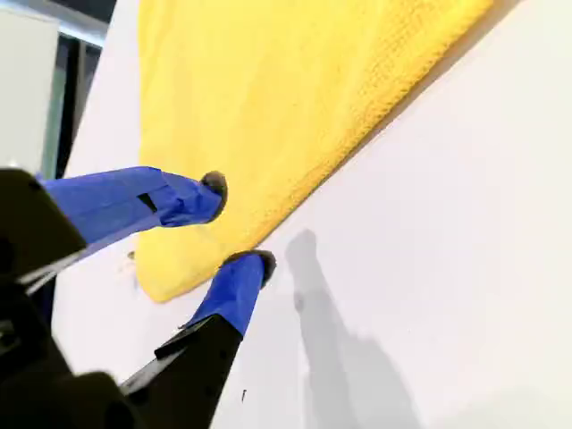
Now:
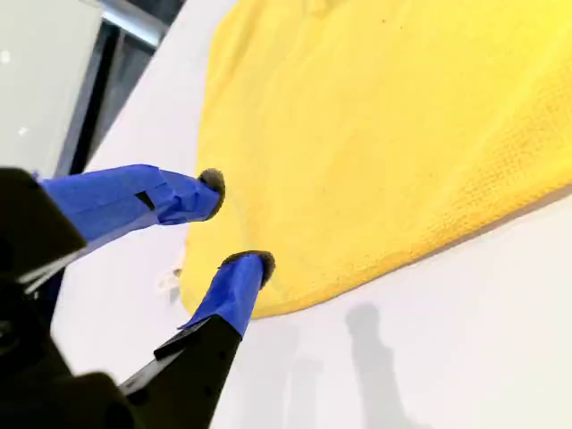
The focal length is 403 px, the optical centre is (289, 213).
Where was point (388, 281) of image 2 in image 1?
[313, 203]
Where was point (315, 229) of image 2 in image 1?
[241, 169]
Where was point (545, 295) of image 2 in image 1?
[465, 165]
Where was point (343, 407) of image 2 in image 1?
[286, 351]
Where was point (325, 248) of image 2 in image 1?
[252, 186]
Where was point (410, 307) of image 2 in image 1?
[336, 223]
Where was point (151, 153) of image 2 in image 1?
[105, 145]
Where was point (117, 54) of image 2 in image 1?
[80, 65]
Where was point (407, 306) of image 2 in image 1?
[332, 223]
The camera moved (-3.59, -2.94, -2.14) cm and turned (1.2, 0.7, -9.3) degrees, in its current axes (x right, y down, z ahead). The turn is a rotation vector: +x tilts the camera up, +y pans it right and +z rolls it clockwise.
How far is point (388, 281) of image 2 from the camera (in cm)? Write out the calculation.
Same point in image 1: (313, 203)
Lens distortion: small
Corrected for the turn = (313, 203) rotated by (-1.2, -0.7, 9.3) degrees = (309, 215)
Parallax in x = 309 − 388 = -79 px
Pixels from centre = 309 − 289 = 20 px
Depth = (focal length × move right − pixels from centre × move ahead) / parallax = (403 × (-3.59) − 20 × (-2.14)) / (-79) = (-1446.77 − (-42.8)) / (-79) = -1403.97 / (-79) = 17.8 cm
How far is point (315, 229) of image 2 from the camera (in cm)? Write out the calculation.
Same point in image 1: (241, 169)
Lens distortion: small
Corrected for the turn = (241, 169) rotated by (-1.2, -0.7, 9.3) degrees = (243, 170)
Parallax in x = 243 − 315 = -72 px
Pixels from centre = 243 − 289 = -46 px
Depth = (focal length × move right − pixels from centre × move ahead) / parallax = (403 × (-3.59) − (-46) × (-2.14)) / (-72) = (-1446.77 − 98.44) / (-72) = -1545.21 / (-72) = 21.5 cm
